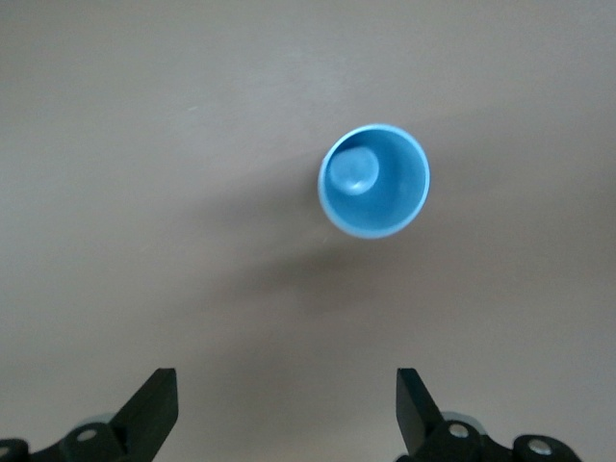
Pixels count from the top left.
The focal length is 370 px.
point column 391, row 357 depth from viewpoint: 42.6 centimeters
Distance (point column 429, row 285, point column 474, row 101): 19.1 centimeters
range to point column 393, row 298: 40.7 centimeters
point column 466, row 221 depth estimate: 38.8 centimeters
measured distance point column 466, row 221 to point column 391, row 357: 17.3 centimeters
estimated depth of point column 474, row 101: 35.6 centimeters
